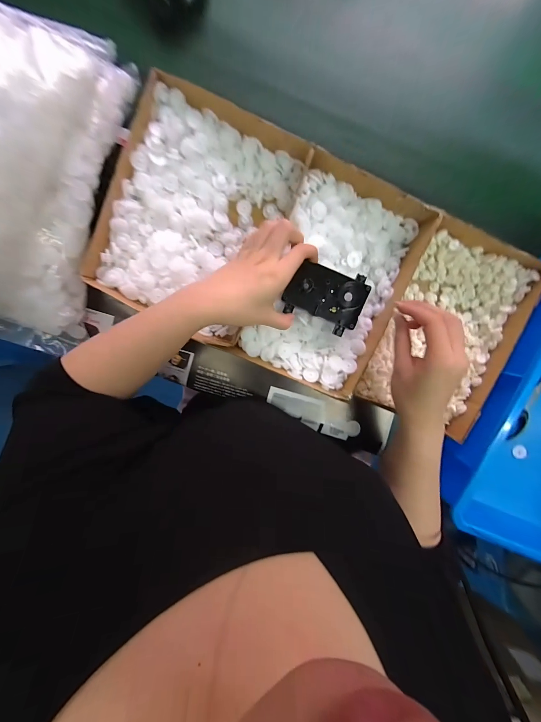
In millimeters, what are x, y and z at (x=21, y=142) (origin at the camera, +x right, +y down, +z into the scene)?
(-237, -207, 259)

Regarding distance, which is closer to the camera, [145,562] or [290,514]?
[145,562]

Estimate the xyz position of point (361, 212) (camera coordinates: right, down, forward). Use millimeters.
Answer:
(119, -194, 356)

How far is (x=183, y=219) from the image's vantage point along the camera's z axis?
352 mm

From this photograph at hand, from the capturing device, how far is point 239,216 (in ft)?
1.216

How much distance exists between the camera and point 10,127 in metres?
0.248

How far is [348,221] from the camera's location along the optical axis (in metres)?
0.362

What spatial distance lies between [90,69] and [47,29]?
1.50 inches

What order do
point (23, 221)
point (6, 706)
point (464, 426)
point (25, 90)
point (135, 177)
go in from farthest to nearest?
point (464, 426), point (135, 177), point (23, 221), point (25, 90), point (6, 706)

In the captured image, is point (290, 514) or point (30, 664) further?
point (290, 514)

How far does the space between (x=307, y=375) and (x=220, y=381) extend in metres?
0.129

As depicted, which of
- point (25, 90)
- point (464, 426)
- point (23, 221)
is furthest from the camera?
point (464, 426)

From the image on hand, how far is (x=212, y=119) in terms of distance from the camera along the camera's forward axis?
33.6 centimetres

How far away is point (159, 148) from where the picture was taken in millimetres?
332

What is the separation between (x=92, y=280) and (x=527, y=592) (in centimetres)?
105.3

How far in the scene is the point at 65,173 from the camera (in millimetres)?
301

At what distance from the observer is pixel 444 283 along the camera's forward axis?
0.392 metres

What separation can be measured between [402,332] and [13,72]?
0.442 metres

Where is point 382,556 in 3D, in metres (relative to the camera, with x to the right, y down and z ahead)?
(0.141, 0.246, 0.342)

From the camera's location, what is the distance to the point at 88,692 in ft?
0.401

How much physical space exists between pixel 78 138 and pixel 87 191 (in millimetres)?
52

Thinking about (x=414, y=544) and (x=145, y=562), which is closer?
(x=145, y=562)

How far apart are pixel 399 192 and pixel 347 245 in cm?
8.0
